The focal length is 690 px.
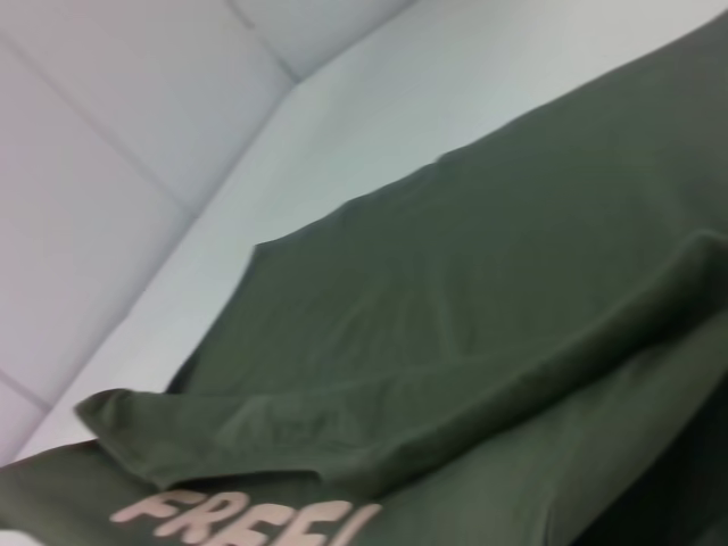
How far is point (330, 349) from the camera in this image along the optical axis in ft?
1.605

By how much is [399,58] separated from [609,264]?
2.187 feet

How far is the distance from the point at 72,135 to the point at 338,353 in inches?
29.26

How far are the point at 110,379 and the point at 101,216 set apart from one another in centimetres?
31.1

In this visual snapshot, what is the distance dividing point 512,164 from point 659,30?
0.140 meters

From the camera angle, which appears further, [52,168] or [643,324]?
[52,168]

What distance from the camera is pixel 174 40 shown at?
1.184 meters

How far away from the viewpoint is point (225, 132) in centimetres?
123.3

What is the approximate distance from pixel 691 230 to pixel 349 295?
263 millimetres

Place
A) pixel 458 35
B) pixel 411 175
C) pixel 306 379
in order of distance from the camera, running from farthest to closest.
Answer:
pixel 458 35 > pixel 411 175 > pixel 306 379

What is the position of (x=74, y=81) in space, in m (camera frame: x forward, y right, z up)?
(1.047, -0.445, 0.294)

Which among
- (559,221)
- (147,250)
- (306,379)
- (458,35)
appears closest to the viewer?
(559,221)

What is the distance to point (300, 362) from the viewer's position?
509 millimetres

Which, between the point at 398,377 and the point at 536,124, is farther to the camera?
the point at 536,124

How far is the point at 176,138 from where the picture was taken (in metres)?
1.161

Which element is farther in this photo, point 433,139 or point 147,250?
point 147,250

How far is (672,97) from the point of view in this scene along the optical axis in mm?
417

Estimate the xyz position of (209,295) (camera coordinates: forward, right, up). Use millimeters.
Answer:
(799, -186, -22)

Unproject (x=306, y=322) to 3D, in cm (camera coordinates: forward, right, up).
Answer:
(54.7, -5.1, -3.7)

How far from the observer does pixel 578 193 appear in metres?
0.412

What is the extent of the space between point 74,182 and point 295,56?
19.41 inches

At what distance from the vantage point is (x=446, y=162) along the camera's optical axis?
57.9cm

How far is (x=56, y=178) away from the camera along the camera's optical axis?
100.6 centimetres
